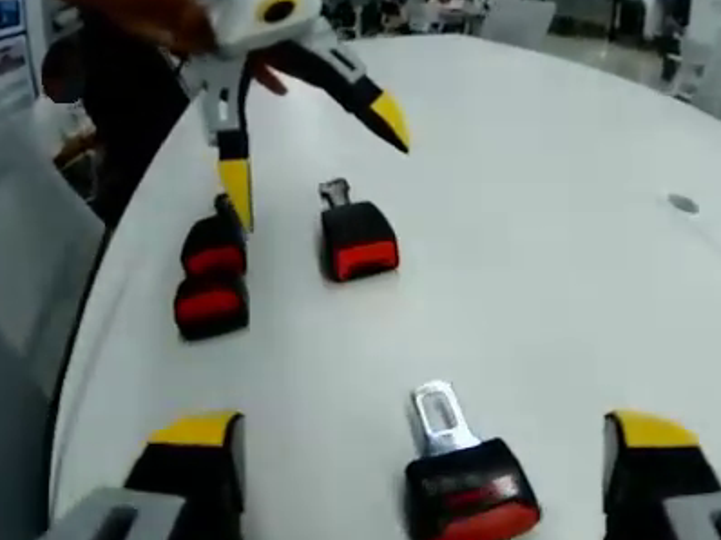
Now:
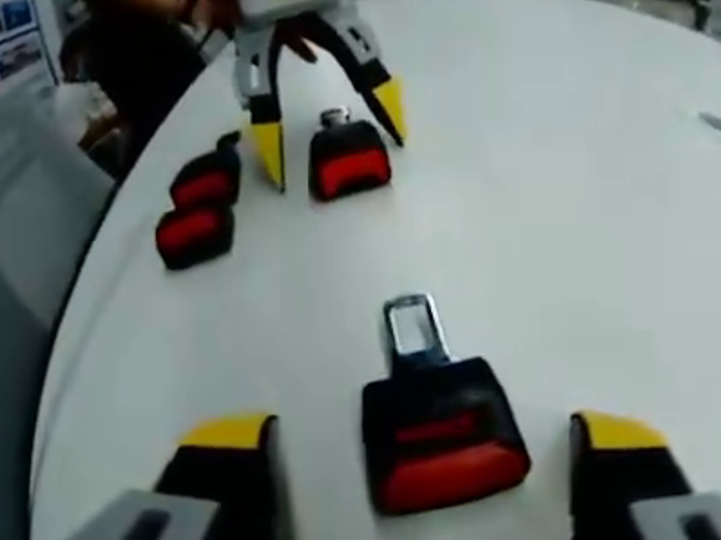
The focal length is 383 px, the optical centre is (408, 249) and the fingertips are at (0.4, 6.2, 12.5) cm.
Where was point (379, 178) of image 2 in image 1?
[388, 264]
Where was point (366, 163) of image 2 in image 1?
[378, 252]
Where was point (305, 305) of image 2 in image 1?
[331, 386]
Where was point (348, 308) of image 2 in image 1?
[373, 391]
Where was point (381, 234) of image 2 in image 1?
[394, 320]
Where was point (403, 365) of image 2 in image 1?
[432, 444]
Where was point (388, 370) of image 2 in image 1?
[416, 447]
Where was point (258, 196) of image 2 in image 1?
[269, 269]
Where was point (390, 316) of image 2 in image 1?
[417, 402]
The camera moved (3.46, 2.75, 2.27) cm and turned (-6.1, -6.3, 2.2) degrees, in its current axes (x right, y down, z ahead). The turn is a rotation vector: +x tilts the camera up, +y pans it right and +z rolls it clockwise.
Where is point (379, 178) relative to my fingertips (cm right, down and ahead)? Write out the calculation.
Same point in image 1: (388, 264)
Lens distortion: small
Without the rotation = (388, 264) rotated by (6.1, 6.3, -2.2) degrees = (430, 223)
Shift in x = 430 − 379 = 51 px
Pixels from centre = 430 − 408 = 22 px
Depth = (focal length × move right − pixels from centre × move ahead) / shift = (383 × 3.46 − 22 × 2.27) / 51 = (1325.18 − 49.94) / 51 = 1275.24 / 51 = 25.0 cm
Right of the camera = (x − centre x) × depth / focal length = (379 − 408) × 25.0 / 383 = -1.9 cm
Down from the camera = (y − centre y) × depth / focal length = (178 − 249) × 25.0 / 383 = -4.6 cm
From the fingertips = (right, down, depth) − fingertips = (-1.9, -4.6, 25.0) − (0.4, 6.2, 12.5) = (-2.3, -10.8, 12.5) cm
Between the fingers? no
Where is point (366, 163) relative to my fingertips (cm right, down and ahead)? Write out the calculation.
Same point in image 1: (378, 252)
Lens distortion: small
Without the rotation = (378, 252) rotated by (6.1, 6.3, -2.2) degrees = (420, 211)
Shift in x = 420 − 366 = 54 px
Pixels from centre = 420 − 408 = 12 px
Depth = (focal length × move right − pixels from centre × move ahead) / shift = (383 × 3.46 − 12 × 2.27) / 54 = (1325.18 − 27.24) / 54 = 1297.94 / 54 = 24.0 cm
Right of the camera = (x − centre x) × depth / focal length = (366 − 408) × 24.0 / 383 = -2.6 cm
Down from the camera = (y − centre y) × depth / focal length = (163 − 249) × 24.0 / 383 = -5.4 cm
From the fingertips = (right, down, depth) − fingertips = (-2.6, -5.4, 24.0) − (0.4, 6.2, 12.5) = (-3.0, -11.6, 11.5) cm
Between the fingers? no
